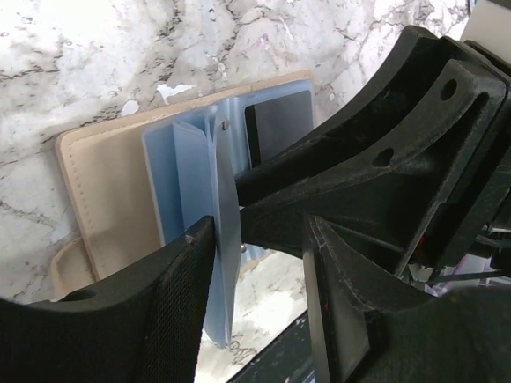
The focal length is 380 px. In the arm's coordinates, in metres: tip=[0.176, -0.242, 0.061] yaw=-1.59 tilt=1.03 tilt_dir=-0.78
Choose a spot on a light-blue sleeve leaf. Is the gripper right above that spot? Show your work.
Light-blue sleeve leaf: at (225, 215)
Where the gripper would land: (227, 215)
Gap right in the image ≈ -0.002 m
Gap up in the image ≈ 0.001 m
Image right, in the arm's axes = (cos(yaw), sin(yaw)) = (cos(-1.59), sin(-1.59)) = (-0.019, -1.000)
Image up, in the arm's axes = (-sin(yaw), cos(yaw)) = (1.000, -0.019)
Move = gap right * image right + gap up * image up = -0.002 * (-0.019, -1.000) + 0.001 * (1.000, -0.019) = (0.001, 0.002) m
New position = tip + move = (0.176, -0.242) + (0.001, 0.002) = (0.177, -0.240) m
Distance to move = sqrt(0.001^2 + 0.002^2) = 0.002 m
Lined up (within 0.02 m)? 0.002 < 0.02, so yes
